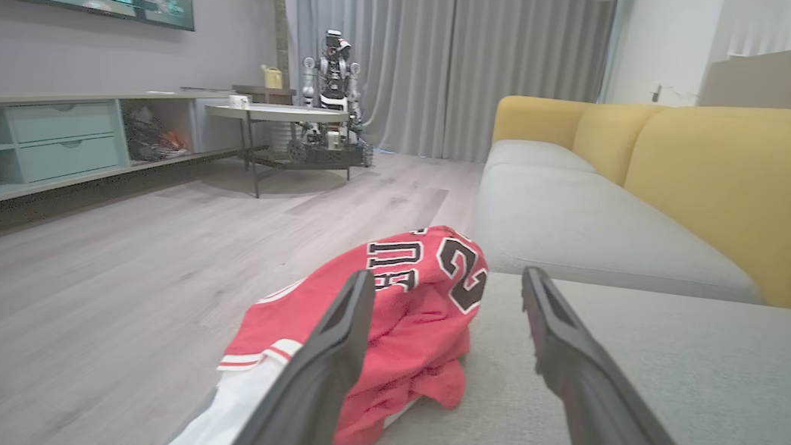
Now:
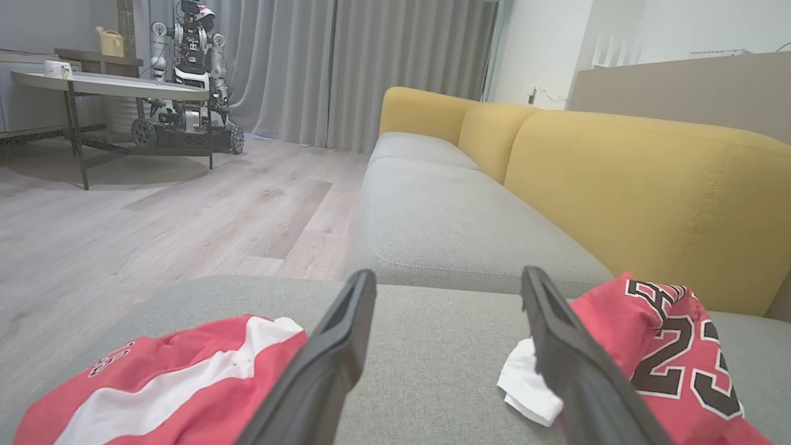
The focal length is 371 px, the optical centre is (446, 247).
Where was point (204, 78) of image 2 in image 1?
[343, 102]
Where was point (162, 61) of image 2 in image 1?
[311, 90]
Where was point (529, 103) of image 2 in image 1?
[653, 101]
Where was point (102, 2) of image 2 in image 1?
[265, 45]
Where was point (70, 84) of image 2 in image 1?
[247, 113]
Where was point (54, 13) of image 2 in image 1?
[232, 57]
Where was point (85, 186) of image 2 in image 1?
[256, 195]
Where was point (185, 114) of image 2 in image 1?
[327, 134]
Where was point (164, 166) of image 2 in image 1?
[312, 178]
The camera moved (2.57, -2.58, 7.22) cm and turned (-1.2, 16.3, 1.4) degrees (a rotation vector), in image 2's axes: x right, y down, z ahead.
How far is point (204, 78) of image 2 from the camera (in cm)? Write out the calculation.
In image 1: (343, 102)
Lens distortion: small
With the camera's turn undone = (343, 102) rotated by (1.2, -16.3, -1.4) degrees = (210, 77)
Disparity in x = 210 - 204 = 6 px, too small to triangulate
Estimated depth: about 241.3 cm
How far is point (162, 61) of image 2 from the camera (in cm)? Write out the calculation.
In image 1: (311, 90)
Lens distortion: too large to triangulate
Estimated depth: about 227.2 cm
